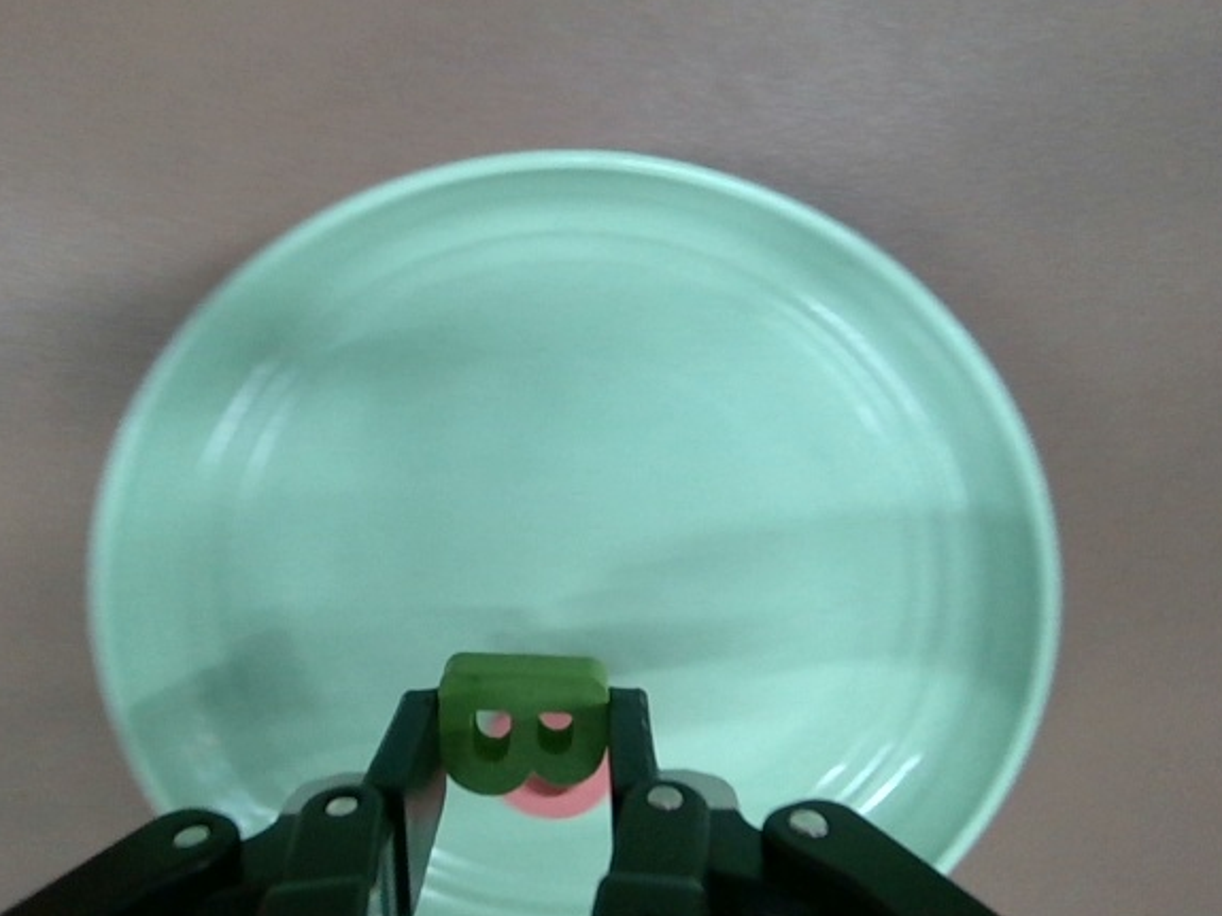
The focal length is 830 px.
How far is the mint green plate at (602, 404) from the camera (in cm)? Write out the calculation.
Actual size ≈ 18.5 cm
Edge pixels: (107, 474), (1051, 524)
Size in the image = √((1051 - 107)² + (524 - 474)²) = 945 px
Distance from the camera = focal length · actual size / size in the image = 830 · 18.5 / 945 = 16.2 cm
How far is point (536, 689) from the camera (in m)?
0.150
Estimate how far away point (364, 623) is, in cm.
19.4
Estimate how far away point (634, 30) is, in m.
0.163
